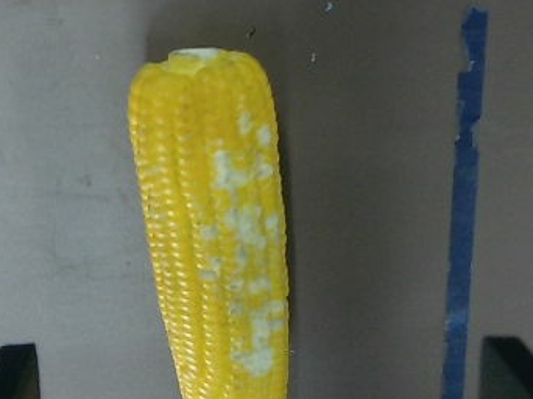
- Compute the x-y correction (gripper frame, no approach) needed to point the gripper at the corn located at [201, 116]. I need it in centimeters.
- 1.2 centimeters left and 4.3 centimeters up.
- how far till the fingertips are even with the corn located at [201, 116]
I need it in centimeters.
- Approximately 8.2 centimeters.
